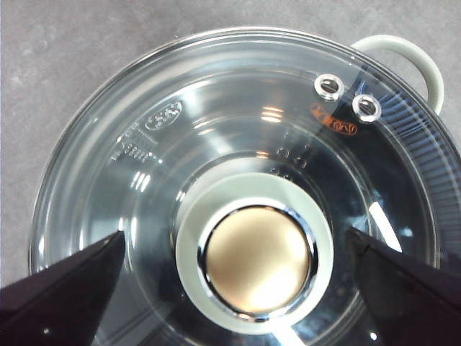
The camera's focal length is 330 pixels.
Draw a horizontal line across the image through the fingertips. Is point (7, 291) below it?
Yes.

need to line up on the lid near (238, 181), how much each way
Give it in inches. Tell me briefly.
Just 0.0 in right and 0.8 in up.

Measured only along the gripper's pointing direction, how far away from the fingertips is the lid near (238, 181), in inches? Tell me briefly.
0.5 in from the fingertips.

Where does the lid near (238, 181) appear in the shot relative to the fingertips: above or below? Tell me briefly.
The lid near (238, 181) appears above the fingertips in the shot.

